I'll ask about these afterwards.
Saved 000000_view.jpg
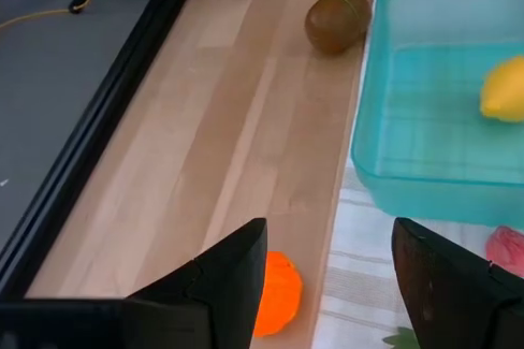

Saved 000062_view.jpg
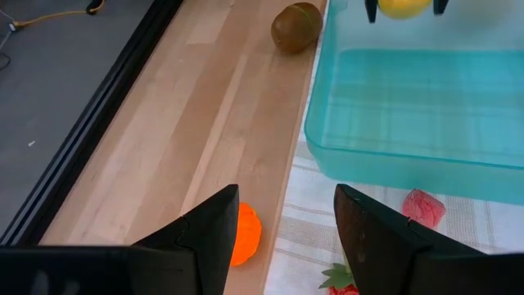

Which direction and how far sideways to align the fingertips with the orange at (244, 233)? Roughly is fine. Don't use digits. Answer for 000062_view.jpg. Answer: left twenty-six millimetres
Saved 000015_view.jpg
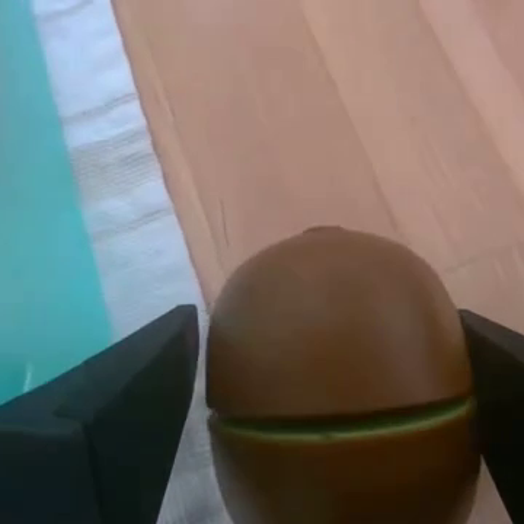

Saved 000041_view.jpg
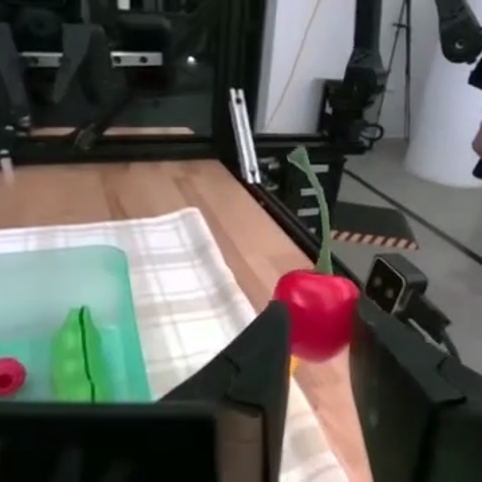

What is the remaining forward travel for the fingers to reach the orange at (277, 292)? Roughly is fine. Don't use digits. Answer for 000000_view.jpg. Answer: seventy millimetres
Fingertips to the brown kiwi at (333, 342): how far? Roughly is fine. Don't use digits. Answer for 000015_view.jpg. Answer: twenty-nine millimetres
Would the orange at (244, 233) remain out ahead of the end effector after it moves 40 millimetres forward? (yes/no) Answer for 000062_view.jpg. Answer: yes
